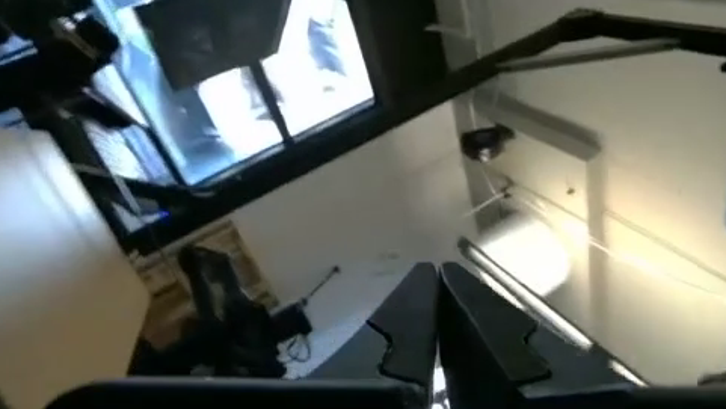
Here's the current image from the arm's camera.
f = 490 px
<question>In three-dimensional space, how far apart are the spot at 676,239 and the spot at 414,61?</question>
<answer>219.7 centimetres</answer>
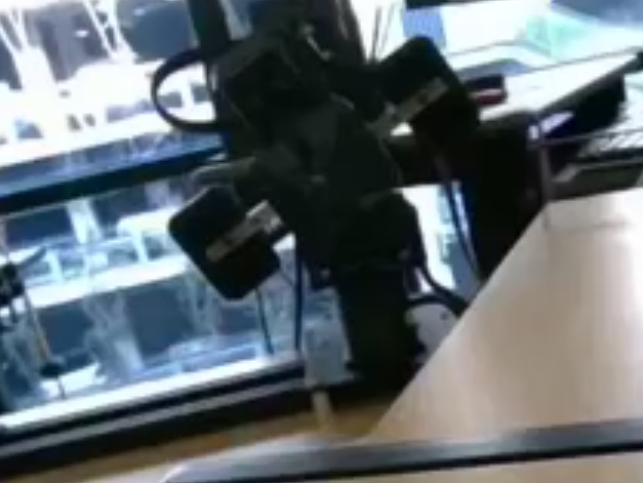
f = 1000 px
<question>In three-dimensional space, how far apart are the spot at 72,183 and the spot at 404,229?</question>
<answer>294.2 centimetres</answer>
